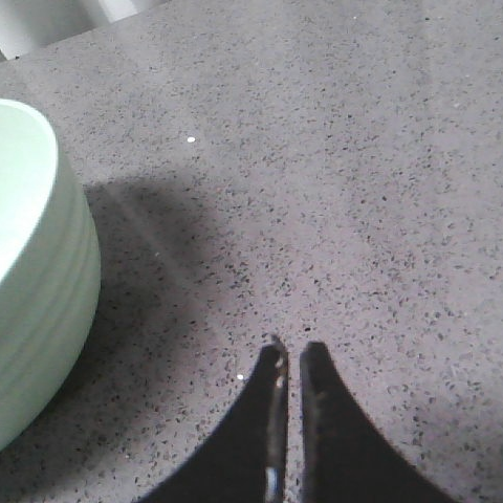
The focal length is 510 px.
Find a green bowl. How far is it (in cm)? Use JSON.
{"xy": [23, 248], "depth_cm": 17.2}
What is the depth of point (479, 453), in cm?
18.3
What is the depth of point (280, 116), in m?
0.349
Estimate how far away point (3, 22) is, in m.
0.542
